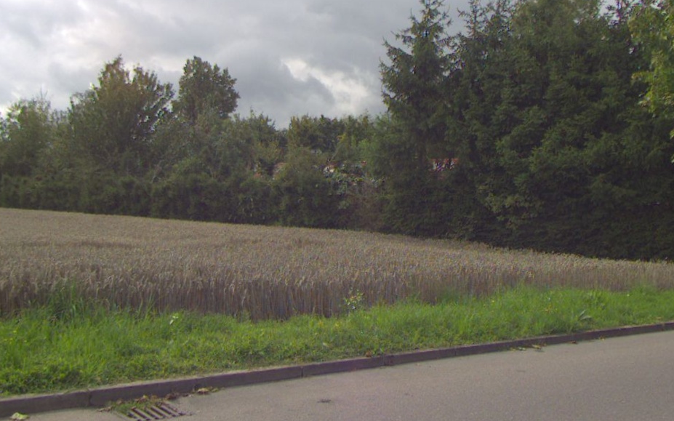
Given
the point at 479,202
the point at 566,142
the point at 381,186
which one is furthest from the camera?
the point at 381,186

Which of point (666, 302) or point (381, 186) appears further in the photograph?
point (381, 186)

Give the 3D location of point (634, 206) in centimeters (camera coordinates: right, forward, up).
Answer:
(830, 2107, 12)

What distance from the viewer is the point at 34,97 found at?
5740 cm

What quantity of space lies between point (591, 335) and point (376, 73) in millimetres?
18262

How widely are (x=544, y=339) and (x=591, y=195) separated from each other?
45.4 ft

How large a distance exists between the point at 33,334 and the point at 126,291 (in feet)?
4.76

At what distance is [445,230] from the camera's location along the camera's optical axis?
25084mm

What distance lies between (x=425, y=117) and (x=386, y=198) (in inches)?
135

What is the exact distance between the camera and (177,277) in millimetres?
8081

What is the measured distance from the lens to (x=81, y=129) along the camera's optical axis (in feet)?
151

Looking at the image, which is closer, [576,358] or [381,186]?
[576,358]

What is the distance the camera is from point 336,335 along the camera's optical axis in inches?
292

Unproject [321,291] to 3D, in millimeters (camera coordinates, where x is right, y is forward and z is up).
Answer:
(-218, 9192, -990)

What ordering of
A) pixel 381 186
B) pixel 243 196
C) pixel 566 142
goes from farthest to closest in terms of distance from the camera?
pixel 243 196 → pixel 381 186 → pixel 566 142

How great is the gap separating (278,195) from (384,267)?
69.6ft

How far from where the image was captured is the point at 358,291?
31.2ft

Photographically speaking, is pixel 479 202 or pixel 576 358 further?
pixel 479 202

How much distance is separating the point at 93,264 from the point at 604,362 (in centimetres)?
554

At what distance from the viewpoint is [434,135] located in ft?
83.7

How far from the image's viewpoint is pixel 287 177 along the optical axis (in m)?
30.3

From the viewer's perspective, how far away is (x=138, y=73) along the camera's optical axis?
154 feet

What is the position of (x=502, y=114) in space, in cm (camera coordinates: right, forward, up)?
(524, 2369, 297)
